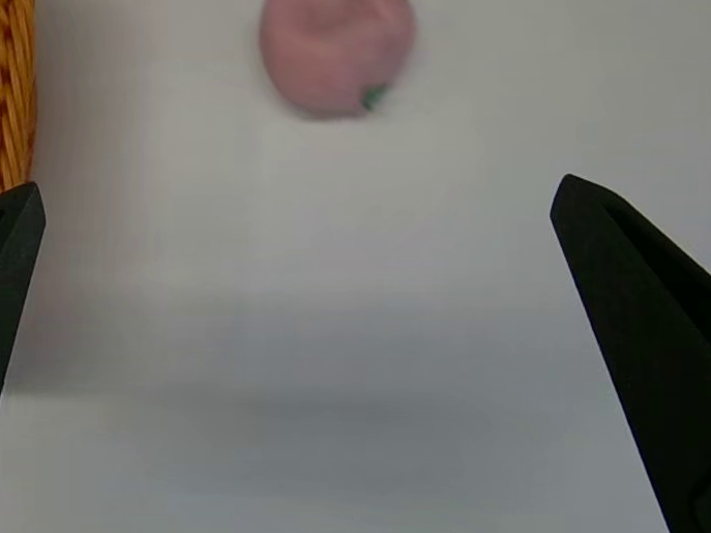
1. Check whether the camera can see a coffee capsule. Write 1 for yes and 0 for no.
0
2. Are the camera and the point at <615, 444> separated by more than 21 cm? Write 1 for yes and 0 for no.
1
